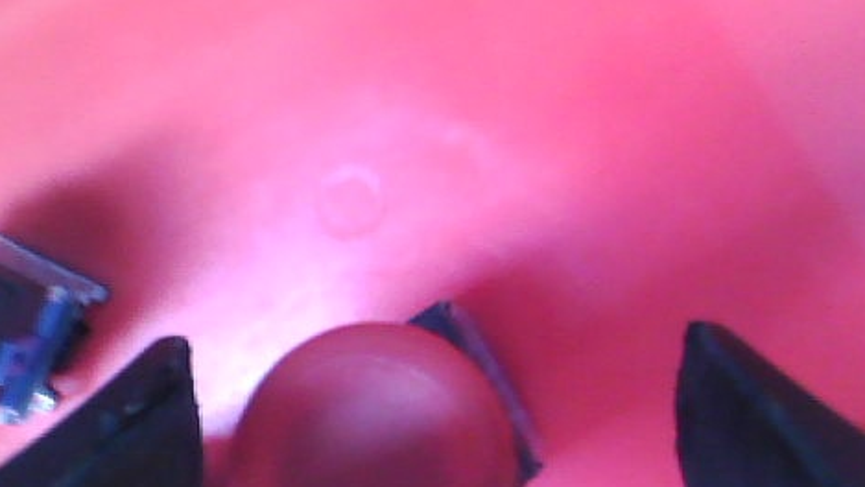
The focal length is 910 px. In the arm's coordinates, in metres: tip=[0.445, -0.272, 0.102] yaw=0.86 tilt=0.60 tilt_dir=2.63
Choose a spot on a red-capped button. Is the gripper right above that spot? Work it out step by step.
Red-capped button: at (373, 463)
Spot straight below the gripper: (456, 401)
Gap right in the picture ≈ -0.011 m
Gap up in the picture ≈ -0.007 m
Picture right, in the arm's axes = (cos(yaw), sin(yaw)) = (cos(0.86), sin(0.86)) = (0.652, 0.758)
Picture up, in the arm's axes = (-sin(yaw), cos(yaw)) = (-0.758, 0.652)
Move = gap right × picture right + gap up × picture up = -0.011 × (0.652, 0.758) + (-0.007) × (-0.758, 0.652) = (-0.002, -0.013) m
Goal = tip + move = (0.445, -0.272) + (-0.002, -0.013) = (0.443, -0.285) m
Length of the move = √((-0.002)² + (-0.013)²) = 0.013 m
Lined up (within 0.02 m)? 0.013 < 0.02, so yes
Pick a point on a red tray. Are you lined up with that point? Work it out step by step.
Red tray: at (624, 10)
Spot straight below the gripper: (456, 401)
Gap right in the picture ≈ 0.029 m
Gap up in the picture ≈ 0.079 m
Picture right, in the arm's axes = (cos(yaw), sin(yaw)) = (cos(0.86), sin(0.86)) = (0.652, 0.758)
Picture up, in the arm's axes = (-sin(yaw), cos(yaw)) = (-0.758, 0.652)
Move = gap right × picture right + gap up × picture up = 0.029 × (0.652, 0.758) + 0.079 × (-0.758, 0.652) = (-0.041, 0.073) m
Goal = tip + move = (0.445, -0.272) + (-0.041, 0.073) = (0.404, -0.199) m
Length of the move = √((-0.041)² + 0.073²) = 0.084 m
Lined up (within 0.02 m)? 0.084 ≥ 0.02, so no
